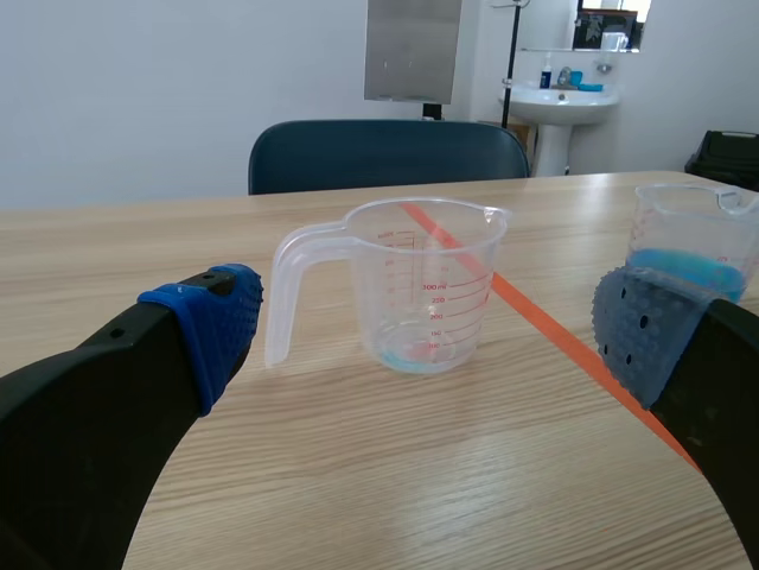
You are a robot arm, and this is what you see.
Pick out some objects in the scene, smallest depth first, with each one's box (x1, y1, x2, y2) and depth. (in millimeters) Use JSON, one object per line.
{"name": "clear plastic measuring cup", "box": [266, 198, 510, 373], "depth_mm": 233}
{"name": "clear plastic measuring cup", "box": [626, 184, 759, 302], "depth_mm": 298}
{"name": "dark blue chair", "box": [249, 120, 529, 195], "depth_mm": 682}
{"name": "black case", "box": [685, 131, 759, 191], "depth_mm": 1959}
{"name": "white pedestal sink", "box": [510, 86, 620, 177], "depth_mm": 2071}
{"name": "soap dispenser bottle", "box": [540, 52, 553, 89], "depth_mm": 2120}
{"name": "metal faucet", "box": [557, 66, 573, 87], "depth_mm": 2127}

